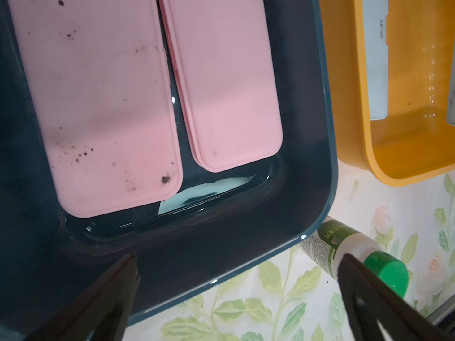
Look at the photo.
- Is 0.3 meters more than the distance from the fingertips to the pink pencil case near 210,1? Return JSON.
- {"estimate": true}
